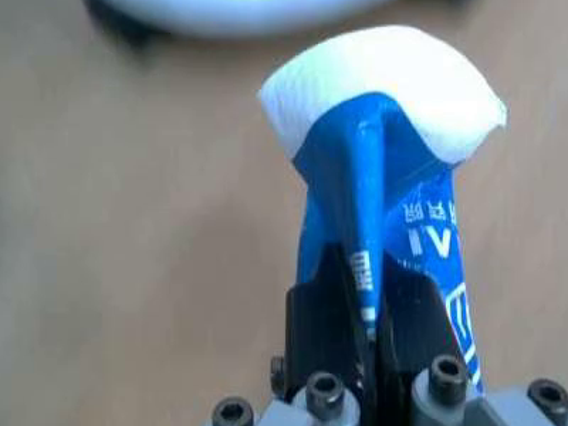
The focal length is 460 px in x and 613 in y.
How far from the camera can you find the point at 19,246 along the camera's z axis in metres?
0.318

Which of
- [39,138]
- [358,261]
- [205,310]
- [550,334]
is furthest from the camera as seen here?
[39,138]

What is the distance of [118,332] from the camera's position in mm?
275

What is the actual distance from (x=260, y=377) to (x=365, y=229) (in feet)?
0.490

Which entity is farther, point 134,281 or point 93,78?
point 93,78

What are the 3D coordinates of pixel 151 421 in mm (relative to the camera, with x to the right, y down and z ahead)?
(-73, 86, 249)

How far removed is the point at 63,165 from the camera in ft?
1.103

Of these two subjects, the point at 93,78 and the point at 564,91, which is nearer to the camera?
the point at 564,91

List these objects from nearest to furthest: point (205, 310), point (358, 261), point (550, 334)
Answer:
point (358, 261) < point (550, 334) < point (205, 310)

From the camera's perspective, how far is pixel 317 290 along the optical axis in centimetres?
11.3

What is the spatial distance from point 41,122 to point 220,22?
0.565 ft

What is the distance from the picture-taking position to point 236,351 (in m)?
0.252

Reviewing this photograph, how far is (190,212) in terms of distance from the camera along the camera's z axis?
0.964 feet

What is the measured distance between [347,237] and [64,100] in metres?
0.313

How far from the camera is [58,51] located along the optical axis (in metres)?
0.384

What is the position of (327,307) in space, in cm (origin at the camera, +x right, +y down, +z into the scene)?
(1.1, 1.7, 10.9)

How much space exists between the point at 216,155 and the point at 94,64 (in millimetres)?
133

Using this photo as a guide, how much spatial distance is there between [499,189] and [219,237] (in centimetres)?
16.3

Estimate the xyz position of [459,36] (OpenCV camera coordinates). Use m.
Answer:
(0.113, -0.084, 0.295)

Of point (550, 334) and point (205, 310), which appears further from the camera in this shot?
point (205, 310)

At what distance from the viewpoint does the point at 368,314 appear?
0.351ft

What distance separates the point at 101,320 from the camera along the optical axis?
0.281 m

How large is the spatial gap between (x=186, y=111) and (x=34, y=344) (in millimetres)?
150
